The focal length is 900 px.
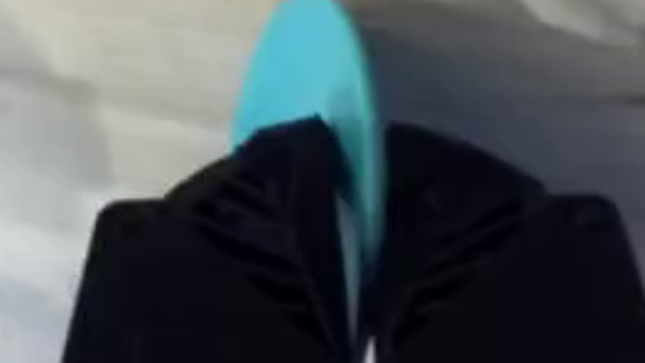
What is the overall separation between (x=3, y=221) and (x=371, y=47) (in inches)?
7.81

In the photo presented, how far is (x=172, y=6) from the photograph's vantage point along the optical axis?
0.875 ft

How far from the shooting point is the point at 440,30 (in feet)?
0.73

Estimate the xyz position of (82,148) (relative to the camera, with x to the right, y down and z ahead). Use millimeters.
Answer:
(-84, -12, 319)

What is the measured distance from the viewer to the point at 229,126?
10.90 inches

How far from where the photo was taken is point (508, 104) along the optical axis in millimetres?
222

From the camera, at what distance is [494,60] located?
21.8 cm

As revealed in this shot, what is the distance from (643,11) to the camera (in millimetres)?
193

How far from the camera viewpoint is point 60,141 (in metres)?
0.33

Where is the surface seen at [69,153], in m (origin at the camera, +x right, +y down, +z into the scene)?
(-0.090, -0.011, 0.325)

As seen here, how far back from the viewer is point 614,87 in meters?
0.20

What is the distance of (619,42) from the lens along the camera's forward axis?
0.654 ft

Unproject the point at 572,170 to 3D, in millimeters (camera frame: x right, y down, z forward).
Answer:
(62, -3, 221)
